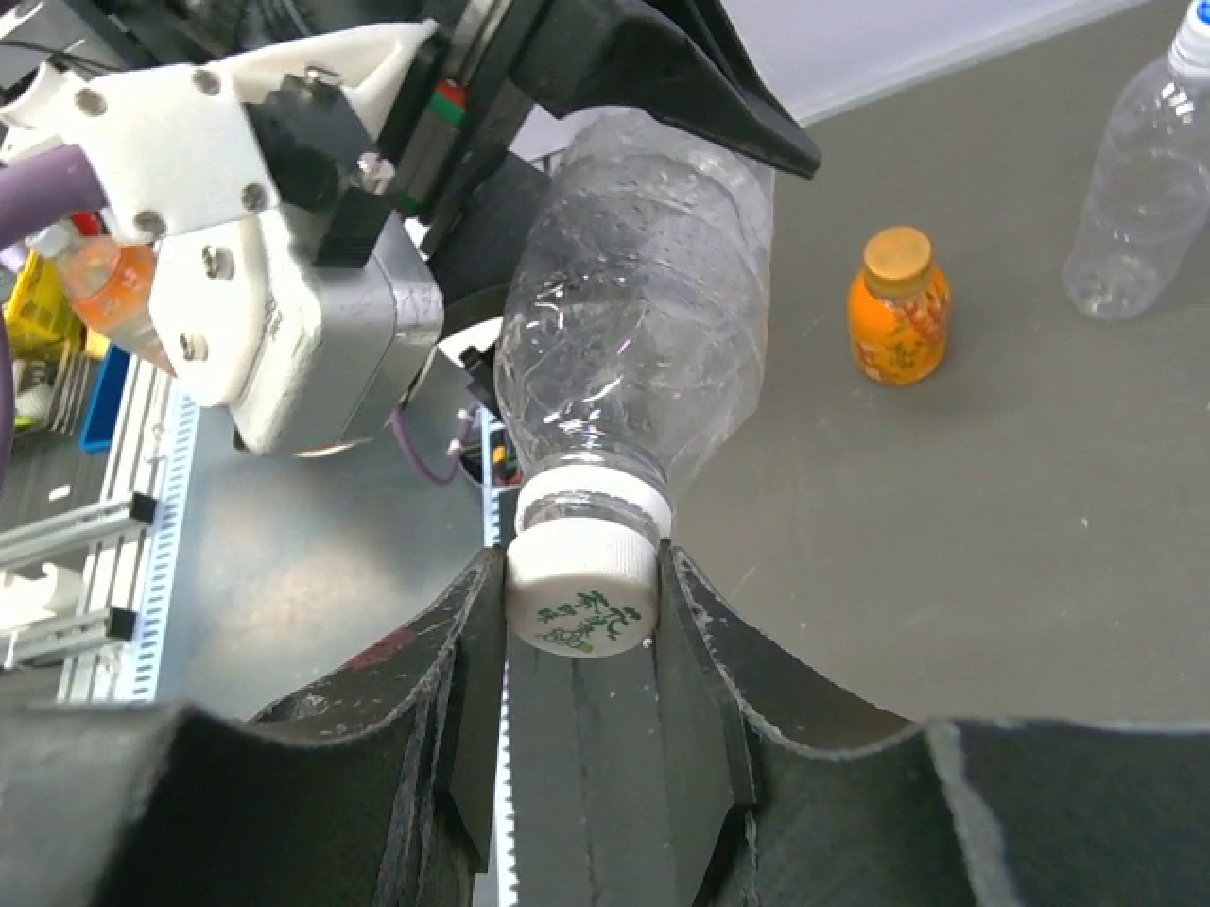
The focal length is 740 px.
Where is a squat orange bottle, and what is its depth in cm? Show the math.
Pixel: (898, 307)
Opposite edges: (847, 305), (950, 305)
Size in pixels = 950 - 847 = 103 px
True size ~ 6.3 cm
Distance = focal length * true size / size in pixels = 740 * 6.3 / 103 = 45.3 cm
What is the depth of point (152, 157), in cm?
8.5
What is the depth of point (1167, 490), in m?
0.45
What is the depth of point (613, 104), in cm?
15.5
